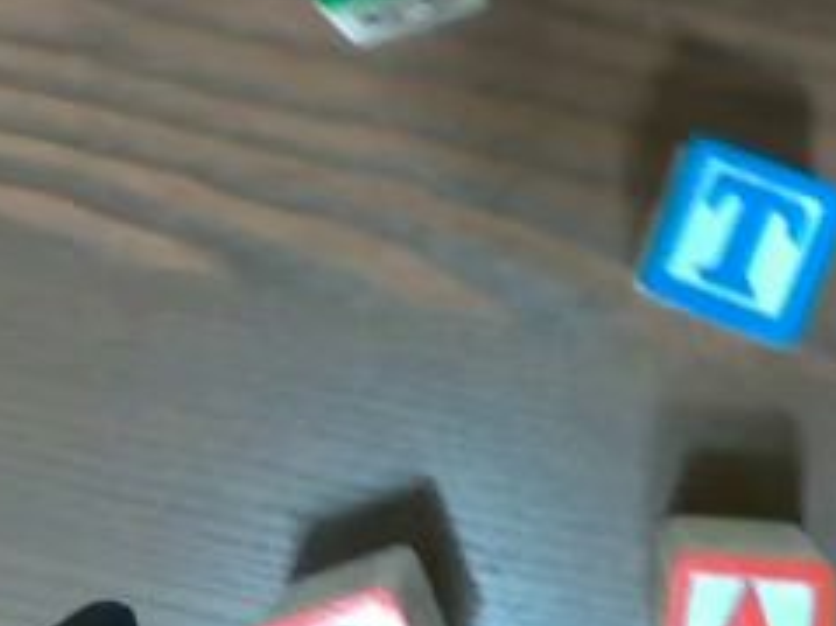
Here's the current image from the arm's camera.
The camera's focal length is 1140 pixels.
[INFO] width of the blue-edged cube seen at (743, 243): 3.1 cm.
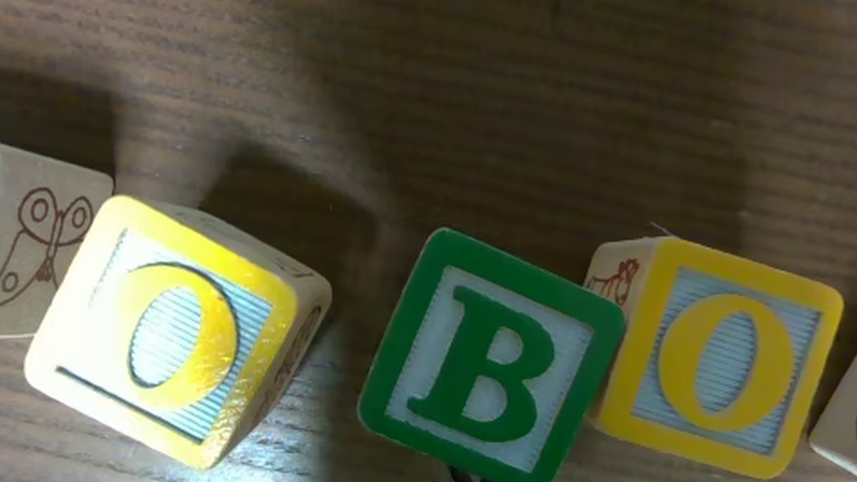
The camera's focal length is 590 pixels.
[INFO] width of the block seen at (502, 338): 2.9 cm.
